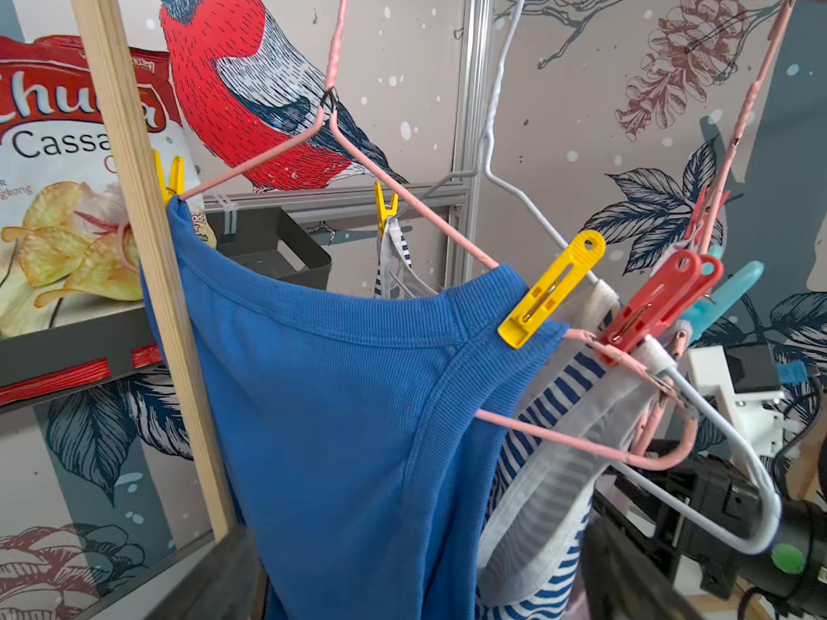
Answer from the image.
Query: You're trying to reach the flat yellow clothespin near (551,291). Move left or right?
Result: right
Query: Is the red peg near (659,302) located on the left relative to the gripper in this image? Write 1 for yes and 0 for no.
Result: 0
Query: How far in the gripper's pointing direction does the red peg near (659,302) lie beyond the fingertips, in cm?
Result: 9.9
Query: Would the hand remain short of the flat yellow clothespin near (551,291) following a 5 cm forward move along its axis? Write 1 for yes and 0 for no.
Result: 1
